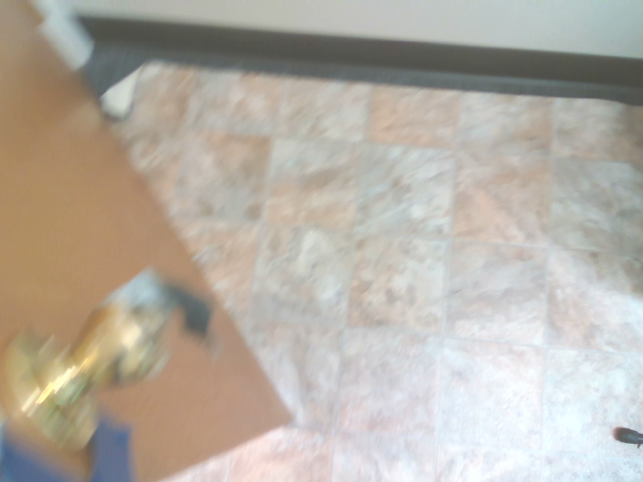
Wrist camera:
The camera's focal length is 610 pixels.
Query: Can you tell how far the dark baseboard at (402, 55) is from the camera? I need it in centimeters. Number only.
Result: 142.7
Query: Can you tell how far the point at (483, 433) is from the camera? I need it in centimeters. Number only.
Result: 120.9
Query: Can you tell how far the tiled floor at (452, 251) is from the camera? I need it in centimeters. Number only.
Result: 131.0
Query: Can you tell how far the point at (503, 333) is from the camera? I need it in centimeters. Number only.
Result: 125.9
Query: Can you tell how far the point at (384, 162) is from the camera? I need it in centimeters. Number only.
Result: 137.0
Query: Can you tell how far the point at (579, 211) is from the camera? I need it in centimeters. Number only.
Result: 133.0
